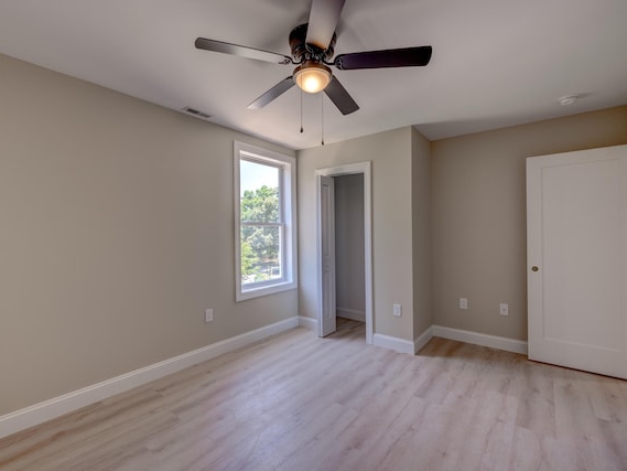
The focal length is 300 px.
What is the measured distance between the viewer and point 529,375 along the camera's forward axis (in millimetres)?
2782

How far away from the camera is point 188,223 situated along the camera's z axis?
2.94 meters

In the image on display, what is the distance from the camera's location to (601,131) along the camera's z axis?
115 inches

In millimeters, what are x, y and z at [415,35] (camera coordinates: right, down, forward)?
(594, -1161, 1782)

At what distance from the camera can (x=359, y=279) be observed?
4651mm

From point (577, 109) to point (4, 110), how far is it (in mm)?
4590

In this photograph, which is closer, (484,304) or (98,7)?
(98,7)

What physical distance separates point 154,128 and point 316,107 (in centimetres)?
147

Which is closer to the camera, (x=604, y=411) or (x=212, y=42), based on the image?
(x=212, y=42)

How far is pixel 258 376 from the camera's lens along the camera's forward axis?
2.75 m

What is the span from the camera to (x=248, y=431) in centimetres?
199

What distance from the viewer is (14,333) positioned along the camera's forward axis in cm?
195

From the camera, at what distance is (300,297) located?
4.22 metres

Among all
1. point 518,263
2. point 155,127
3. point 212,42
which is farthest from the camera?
point 518,263

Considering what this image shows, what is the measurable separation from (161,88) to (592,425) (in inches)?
155

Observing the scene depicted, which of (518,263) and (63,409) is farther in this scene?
(518,263)

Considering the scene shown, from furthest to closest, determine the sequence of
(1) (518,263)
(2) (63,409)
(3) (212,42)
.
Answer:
(1) (518,263), (2) (63,409), (3) (212,42)

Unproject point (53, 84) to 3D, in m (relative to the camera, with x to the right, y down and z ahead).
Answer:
(-1.86, -1.08, 2.11)

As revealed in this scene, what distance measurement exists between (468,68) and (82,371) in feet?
11.8

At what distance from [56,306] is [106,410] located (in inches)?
33.6

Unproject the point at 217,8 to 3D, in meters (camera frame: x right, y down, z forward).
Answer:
(-0.50, -1.17, 1.55)

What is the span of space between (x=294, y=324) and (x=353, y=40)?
3.37m

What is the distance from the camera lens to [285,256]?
4.18m
